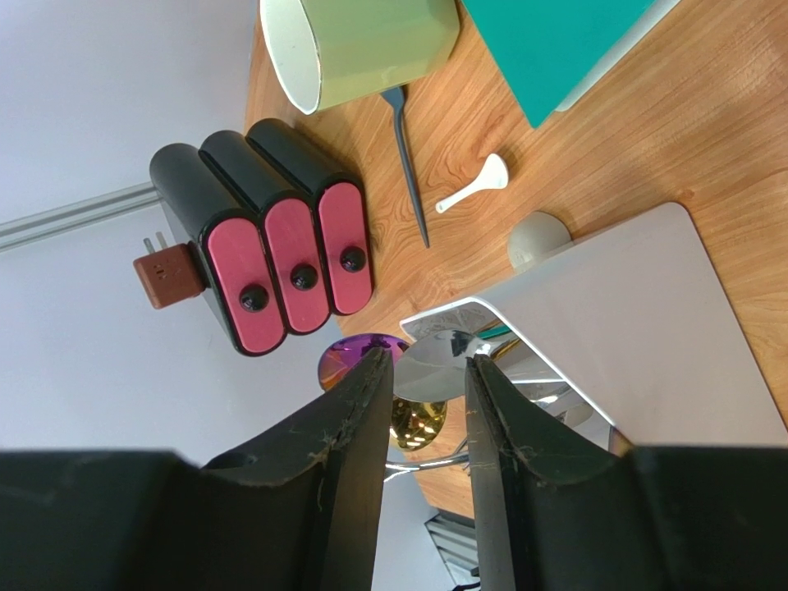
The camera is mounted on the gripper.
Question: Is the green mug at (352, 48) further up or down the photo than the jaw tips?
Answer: Up.

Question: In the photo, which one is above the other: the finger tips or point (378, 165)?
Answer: Point (378, 165).

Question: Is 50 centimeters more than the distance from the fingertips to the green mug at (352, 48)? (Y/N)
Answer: Y.

